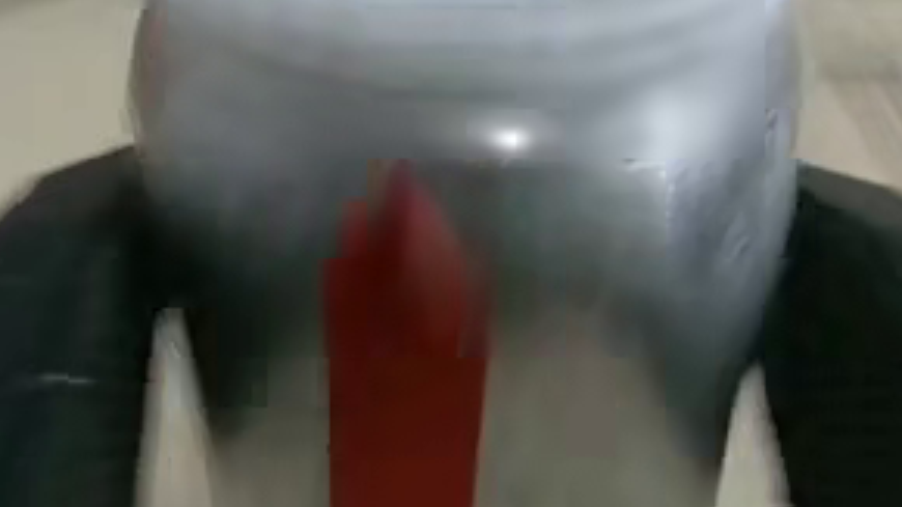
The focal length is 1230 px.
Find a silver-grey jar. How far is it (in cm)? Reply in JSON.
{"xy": [474, 178], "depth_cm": 6.9}
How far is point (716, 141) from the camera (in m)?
0.07
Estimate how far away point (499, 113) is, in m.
0.07
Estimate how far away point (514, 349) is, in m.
0.07
